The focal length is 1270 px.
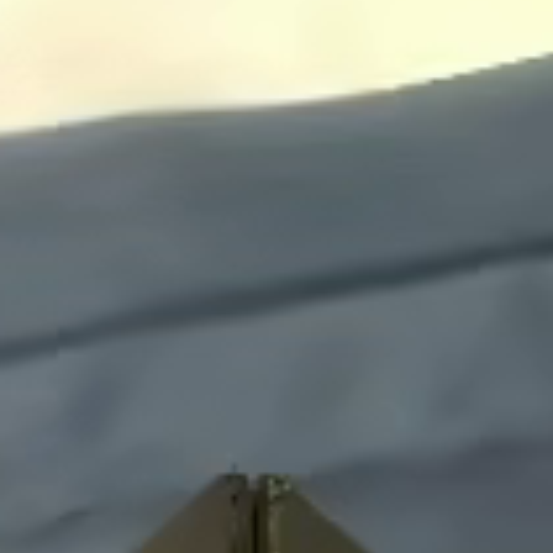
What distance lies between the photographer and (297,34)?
0.337 m

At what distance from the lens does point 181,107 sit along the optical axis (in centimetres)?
31.6

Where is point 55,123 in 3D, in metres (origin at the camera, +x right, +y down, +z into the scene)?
(-0.052, -0.036, 0.298)

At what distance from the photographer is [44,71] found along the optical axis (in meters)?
0.297

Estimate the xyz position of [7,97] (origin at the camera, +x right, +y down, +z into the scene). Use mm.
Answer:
(-61, -41, 291)

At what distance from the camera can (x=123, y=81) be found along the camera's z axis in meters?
0.308

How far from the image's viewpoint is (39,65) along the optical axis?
0.971 ft

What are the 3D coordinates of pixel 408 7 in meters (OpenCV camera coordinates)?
(0.037, -0.076, 0.359)

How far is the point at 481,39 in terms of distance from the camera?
1.224 ft

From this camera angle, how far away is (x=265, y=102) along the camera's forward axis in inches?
12.97

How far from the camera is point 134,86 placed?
0.309m

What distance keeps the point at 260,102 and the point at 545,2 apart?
0.112m

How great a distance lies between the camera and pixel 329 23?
1.127ft
